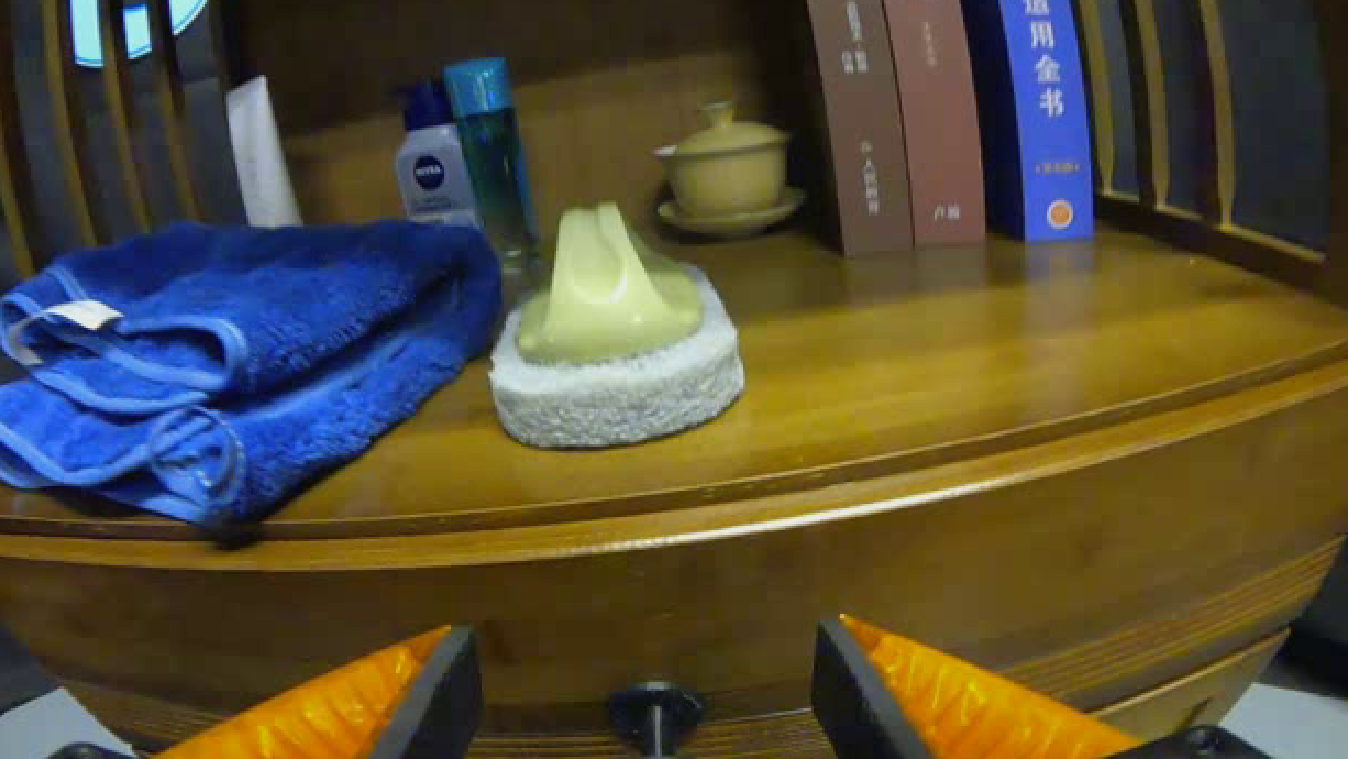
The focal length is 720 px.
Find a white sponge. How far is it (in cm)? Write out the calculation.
Position in the image: (621, 401)
Edge pixels: (494, 392), (735, 334)
Size in pixels = sqrt((735 - 494)^2 + (392 - 334)^2) = 248 px
Real size ≈ 6.8 cm
Distance from the camera = focal length * real size / size in pixels = 720 * 6.8 / 248 = 19.7 cm
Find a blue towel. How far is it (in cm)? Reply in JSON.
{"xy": [231, 350], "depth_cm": 17.8}
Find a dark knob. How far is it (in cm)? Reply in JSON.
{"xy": [660, 713], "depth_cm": 15.5}
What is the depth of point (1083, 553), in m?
0.151
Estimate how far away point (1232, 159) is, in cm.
21.8
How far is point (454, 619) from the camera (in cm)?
15.7
